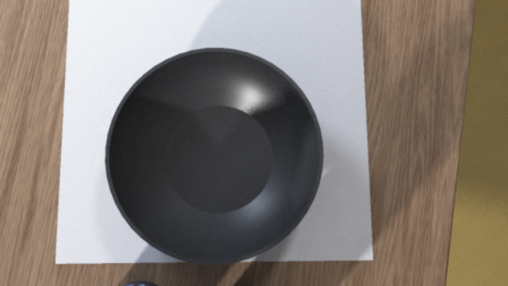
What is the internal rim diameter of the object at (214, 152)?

Approx. 6.1 in

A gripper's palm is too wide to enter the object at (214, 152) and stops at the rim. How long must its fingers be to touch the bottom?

Approx. 1.6 in

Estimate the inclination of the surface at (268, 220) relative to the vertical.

Approx. 44 degrees

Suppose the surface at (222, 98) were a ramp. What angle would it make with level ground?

Approx. 34 degrees

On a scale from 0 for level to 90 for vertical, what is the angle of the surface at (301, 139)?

Approx. 50 degrees

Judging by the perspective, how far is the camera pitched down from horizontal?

Approx. 82 degrees

